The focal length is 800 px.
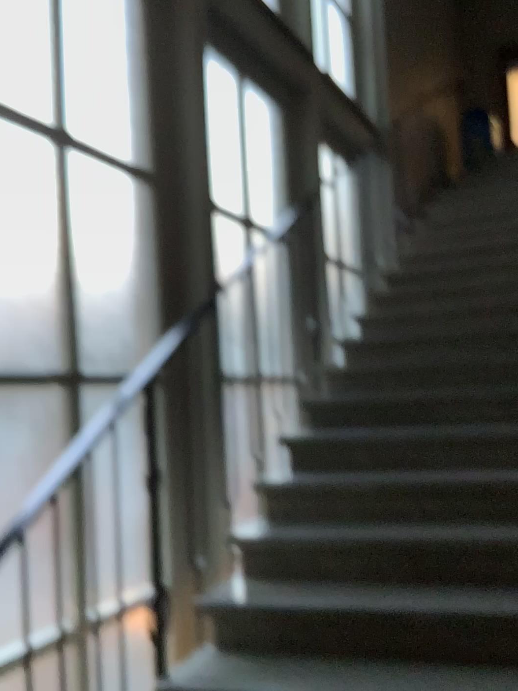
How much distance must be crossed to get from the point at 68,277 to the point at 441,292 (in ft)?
8.48

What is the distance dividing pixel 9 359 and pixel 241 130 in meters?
2.40

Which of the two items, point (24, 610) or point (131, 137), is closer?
point (24, 610)

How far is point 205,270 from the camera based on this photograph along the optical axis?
355 centimetres

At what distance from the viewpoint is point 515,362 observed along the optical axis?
384cm

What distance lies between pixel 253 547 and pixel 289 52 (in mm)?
2969

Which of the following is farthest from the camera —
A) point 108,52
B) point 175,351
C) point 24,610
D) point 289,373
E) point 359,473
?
point 289,373

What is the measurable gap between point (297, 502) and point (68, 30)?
80.2 inches

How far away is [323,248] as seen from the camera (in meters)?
4.80

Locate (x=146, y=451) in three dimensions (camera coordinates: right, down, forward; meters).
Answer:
(-0.47, 0.44, 3.40)

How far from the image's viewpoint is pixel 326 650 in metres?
2.51

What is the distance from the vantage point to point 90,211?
3.15 metres

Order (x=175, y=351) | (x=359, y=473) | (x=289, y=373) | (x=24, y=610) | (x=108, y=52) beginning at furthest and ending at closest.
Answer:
(x=289, y=373)
(x=108, y=52)
(x=359, y=473)
(x=175, y=351)
(x=24, y=610)

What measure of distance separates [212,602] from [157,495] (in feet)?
2.57

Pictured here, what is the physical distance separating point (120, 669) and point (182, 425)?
4.17 ft

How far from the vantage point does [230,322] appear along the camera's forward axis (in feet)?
14.4

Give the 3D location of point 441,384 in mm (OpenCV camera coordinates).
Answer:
(864, 187, 3786)

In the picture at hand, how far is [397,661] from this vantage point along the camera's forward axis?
2426 millimetres

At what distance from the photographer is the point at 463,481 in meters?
3.10

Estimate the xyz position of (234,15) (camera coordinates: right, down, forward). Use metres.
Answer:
(-0.13, -1.74, 4.23)

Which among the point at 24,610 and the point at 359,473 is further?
the point at 359,473

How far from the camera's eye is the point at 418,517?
3.01m

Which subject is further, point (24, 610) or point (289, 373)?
point (289, 373)
